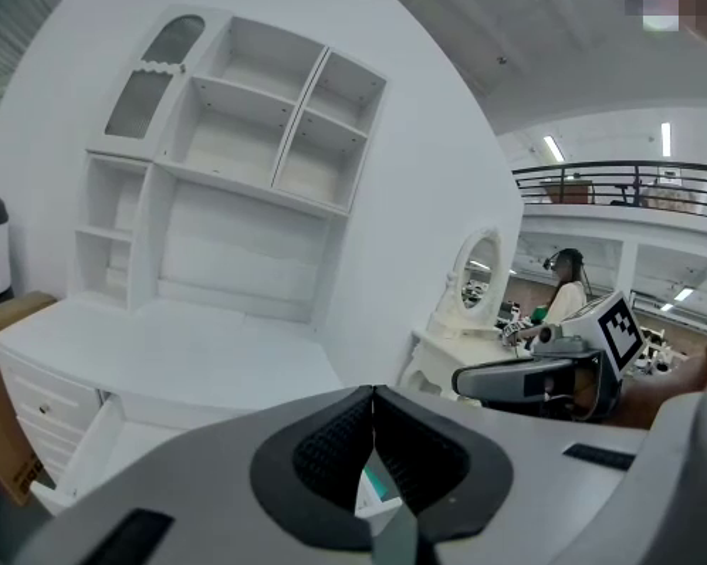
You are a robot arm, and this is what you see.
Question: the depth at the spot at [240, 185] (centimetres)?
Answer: around 65.5 centimetres

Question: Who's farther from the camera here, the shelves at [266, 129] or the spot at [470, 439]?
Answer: the shelves at [266, 129]

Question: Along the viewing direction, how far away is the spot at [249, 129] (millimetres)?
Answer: around 761 millimetres

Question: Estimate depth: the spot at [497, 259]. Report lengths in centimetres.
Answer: around 151.6 centimetres

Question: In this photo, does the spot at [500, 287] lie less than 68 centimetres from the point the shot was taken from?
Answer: no

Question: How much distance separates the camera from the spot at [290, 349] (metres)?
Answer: around 0.732 metres

